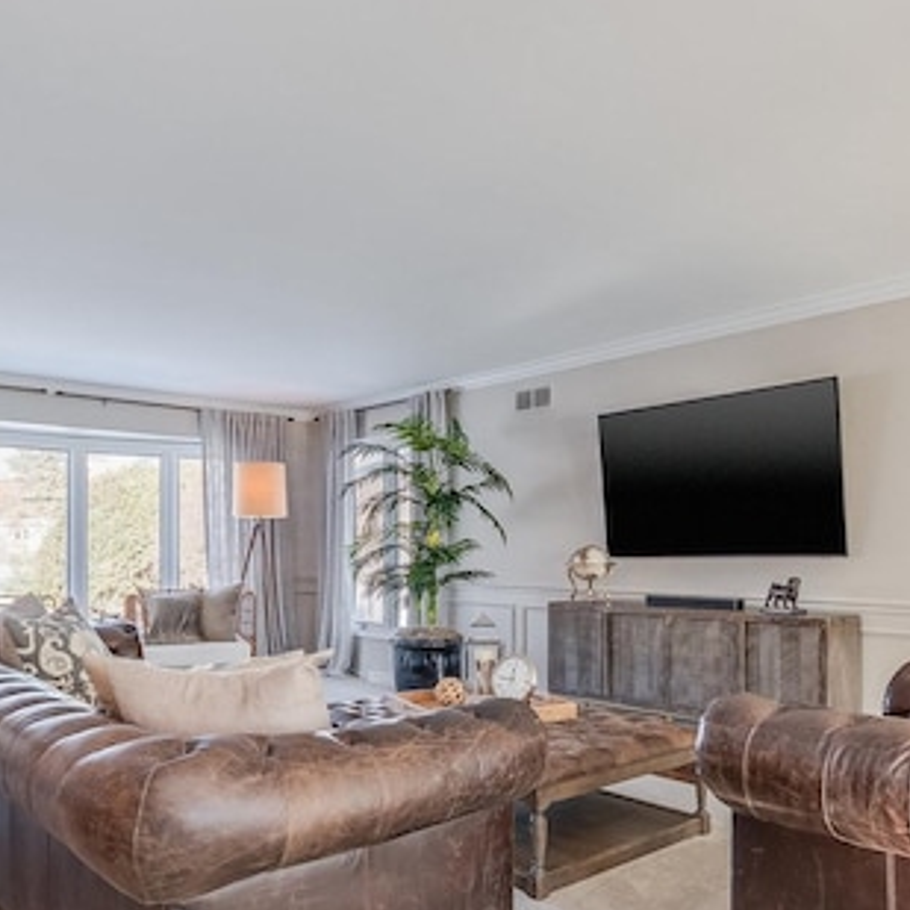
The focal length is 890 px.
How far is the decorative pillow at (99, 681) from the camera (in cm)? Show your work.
Opposite edges: (80, 629), (116, 715)
Physical size ≈ 22.9 cm
Apparent size = √((116 - 80)² + (715 - 629)²) = 93 px
Depth = focal length × physical size / apparent size = 890 × 22.9 / 93 = 219.2 cm
